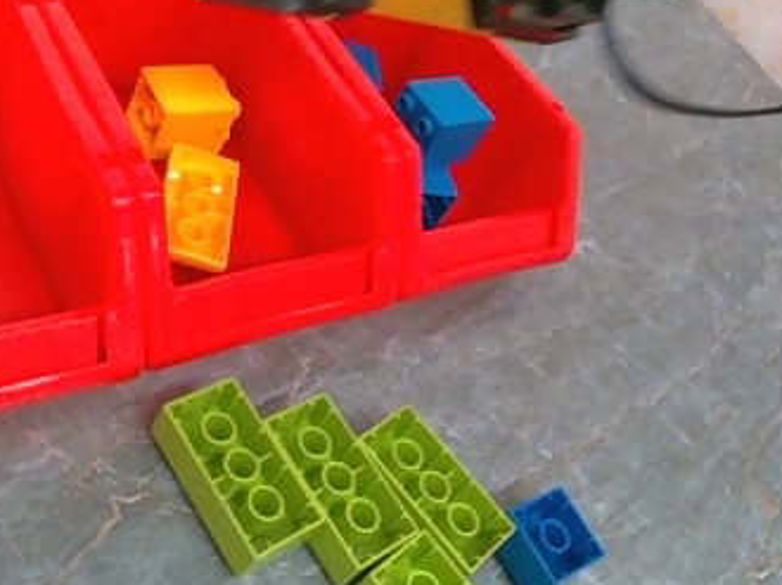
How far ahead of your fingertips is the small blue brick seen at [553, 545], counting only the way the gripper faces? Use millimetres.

207

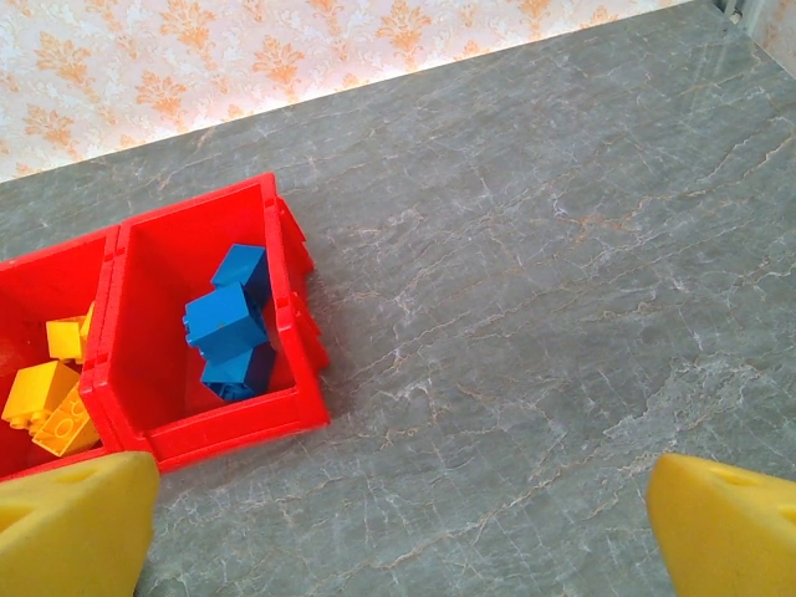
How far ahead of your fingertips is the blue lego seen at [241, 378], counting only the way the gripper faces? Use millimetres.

188

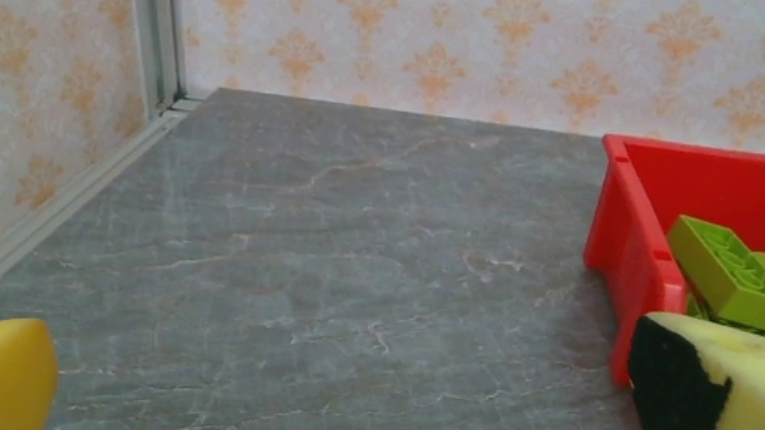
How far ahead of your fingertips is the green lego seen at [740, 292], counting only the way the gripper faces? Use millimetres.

148

